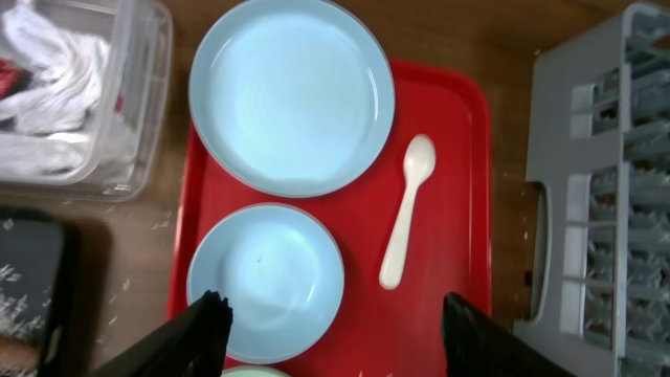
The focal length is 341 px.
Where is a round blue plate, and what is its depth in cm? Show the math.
Pixel: (291, 94)
Edge pixels: (190, 98), (393, 98)
Apparent size = 393 - 190 = 203 px
Real size ≈ 18.5 cm
Distance from the camera = focal length · real size / apparent size = 341 · 18.5 / 203 = 31.1 cm
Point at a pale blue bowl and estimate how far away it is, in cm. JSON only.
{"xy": [265, 283], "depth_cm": 30.5}
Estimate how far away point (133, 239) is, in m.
0.291
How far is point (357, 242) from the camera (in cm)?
32.9
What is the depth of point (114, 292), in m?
0.282
